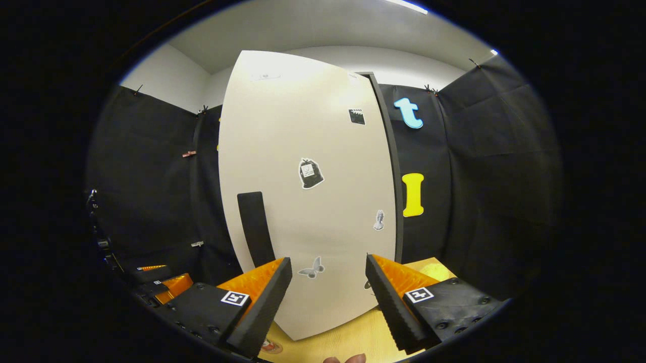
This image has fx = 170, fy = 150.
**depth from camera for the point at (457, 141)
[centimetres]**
about 73.0 cm

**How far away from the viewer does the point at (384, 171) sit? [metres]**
about 0.323 m

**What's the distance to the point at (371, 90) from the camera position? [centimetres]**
about 32.9 cm

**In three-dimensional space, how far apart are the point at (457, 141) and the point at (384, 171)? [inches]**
about 34.3 in

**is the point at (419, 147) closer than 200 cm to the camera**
yes

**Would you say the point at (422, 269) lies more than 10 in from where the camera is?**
yes

